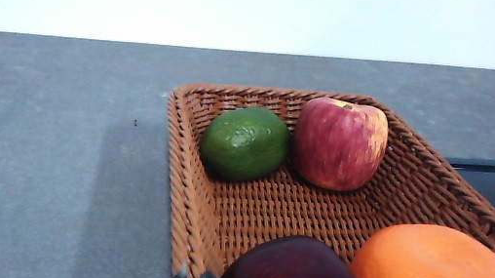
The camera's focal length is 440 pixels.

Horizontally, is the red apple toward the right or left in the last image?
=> right
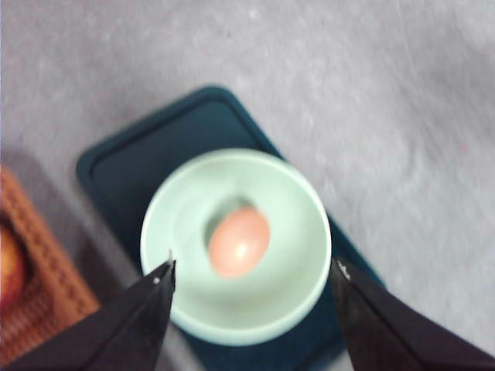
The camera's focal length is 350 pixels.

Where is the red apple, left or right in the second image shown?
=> left
